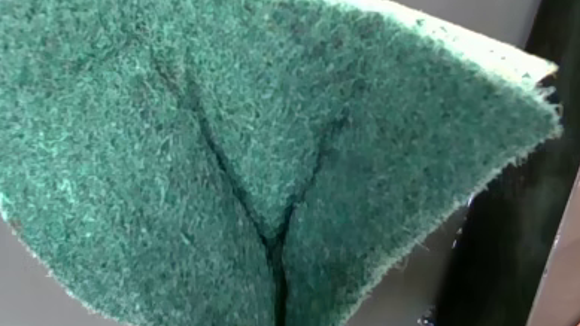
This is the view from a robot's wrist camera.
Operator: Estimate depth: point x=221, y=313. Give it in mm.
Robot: 68
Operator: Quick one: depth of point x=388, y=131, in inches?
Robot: 2.4
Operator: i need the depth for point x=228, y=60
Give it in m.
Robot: 0.061
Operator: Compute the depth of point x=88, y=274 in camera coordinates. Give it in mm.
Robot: 66
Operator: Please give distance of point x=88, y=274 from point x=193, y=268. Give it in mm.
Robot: 14
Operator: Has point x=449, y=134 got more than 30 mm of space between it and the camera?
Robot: Yes
